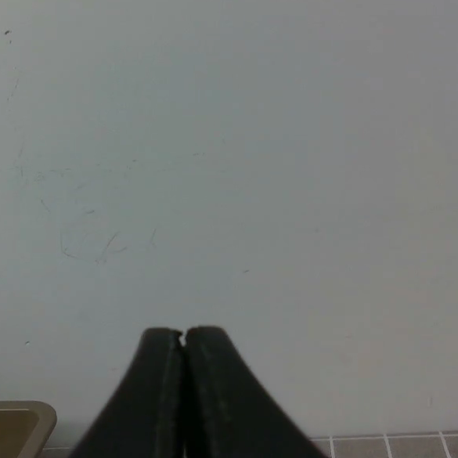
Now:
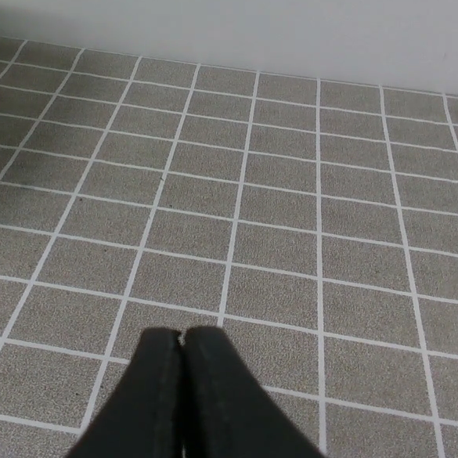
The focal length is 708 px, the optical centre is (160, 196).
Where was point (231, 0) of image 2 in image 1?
hidden
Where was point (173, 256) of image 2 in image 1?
out of view
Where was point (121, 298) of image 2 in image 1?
out of view
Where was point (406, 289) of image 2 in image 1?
out of view
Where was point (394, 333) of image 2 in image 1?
out of view
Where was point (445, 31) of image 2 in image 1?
[423, 382]
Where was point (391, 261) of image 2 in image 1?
out of view
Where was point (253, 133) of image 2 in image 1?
out of view
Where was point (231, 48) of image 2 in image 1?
hidden
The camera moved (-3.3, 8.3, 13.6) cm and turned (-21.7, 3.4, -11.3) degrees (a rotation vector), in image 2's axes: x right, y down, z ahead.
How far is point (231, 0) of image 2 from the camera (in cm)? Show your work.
Match in image 1: hidden, so can't triangulate
Depth by eye ~ 56.2 cm
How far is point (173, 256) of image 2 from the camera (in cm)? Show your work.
Match in image 1: out of view, so can't triangulate
Depth by eye ~ 38.9 cm
